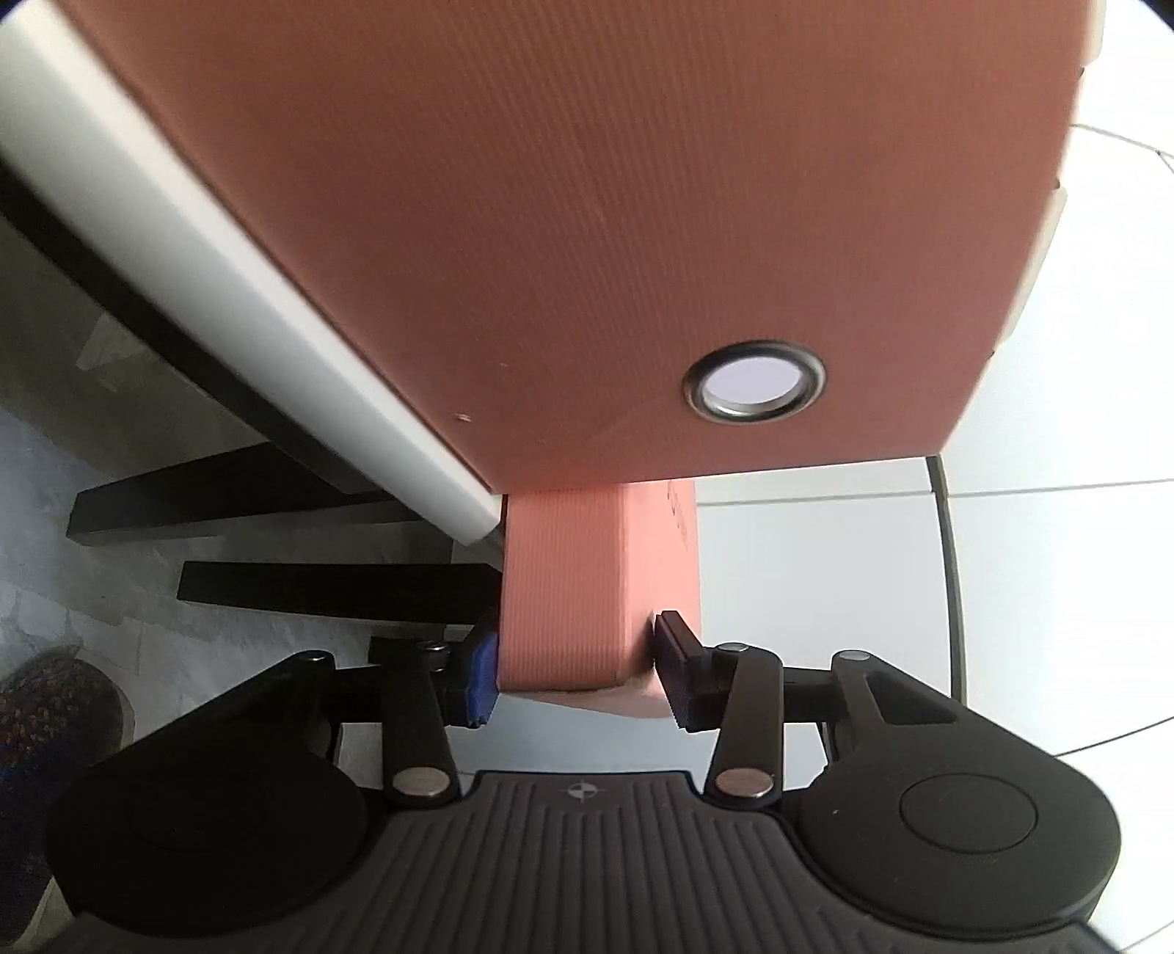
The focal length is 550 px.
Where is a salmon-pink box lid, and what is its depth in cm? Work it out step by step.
Position in the image: (596, 561)
Opposite edges: (592, 487), (601, 687)
Span in pixels = √((601 − 592)² + (687 − 487)²) = 200 px
Actual span ≈ 5.4 cm
Distance = focal length × actual span ÷ span in pixels = 550 × 5.4 ÷ 200 = 14.8 cm
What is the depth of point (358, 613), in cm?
35.3
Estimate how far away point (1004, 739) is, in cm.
5.5
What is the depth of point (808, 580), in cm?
60.4
